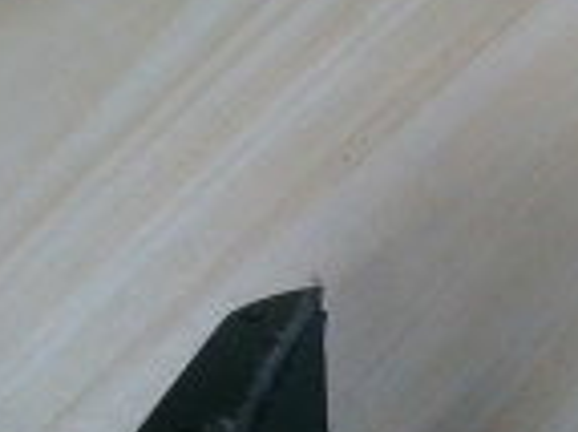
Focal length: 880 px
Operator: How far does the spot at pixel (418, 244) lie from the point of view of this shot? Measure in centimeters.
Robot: roughly 13.9 centimeters
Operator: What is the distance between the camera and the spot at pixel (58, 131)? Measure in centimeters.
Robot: roughly 16.6 centimeters
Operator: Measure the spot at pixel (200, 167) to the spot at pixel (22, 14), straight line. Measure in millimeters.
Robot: roughly 50 millimeters
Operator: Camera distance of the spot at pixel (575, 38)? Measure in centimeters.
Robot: roughly 14.8 centimeters
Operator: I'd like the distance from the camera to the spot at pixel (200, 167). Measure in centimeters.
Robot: roughly 15.5 centimeters
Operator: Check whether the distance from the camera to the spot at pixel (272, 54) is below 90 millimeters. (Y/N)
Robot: N
